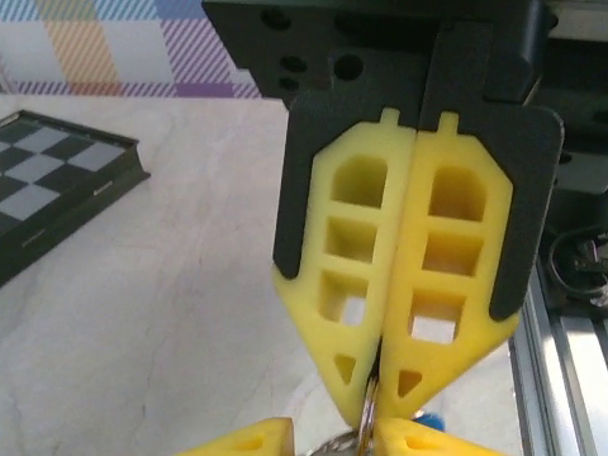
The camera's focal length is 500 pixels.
Tell me how far into the scene the spot at pixel [504, 47] sits, measured from the camera.
[A] 92 mm [B] 177 mm [C] 340 mm [D] 654 mm
Answer:
[A]
Tell me the distance from the camera to the spot at pixel [479, 403].
[A] 553 mm [B] 301 mm
Answer:
[B]
distance from camera to the spot at pixel [443, 174]?
[A] 49 mm [B] 188 mm [C] 25 mm [D] 96 mm
Answer:
[D]
Is the spot at pixel [530, 398] more distant from the camera than 400 mm?
[A] No [B] Yes
Answer:
[A]
Which has the larger distance to the camera, the spot at pixel [417, 450] or the spot at pixel [475, 417]?
[A] the spot at pixel [417, 450] [B] the spot at pixel [475, 417]
Answer:
[B]
i need the depth for the spot at pixel [593, 19]
[A] 141 mm [B] 99 mm
Answer:
[B]
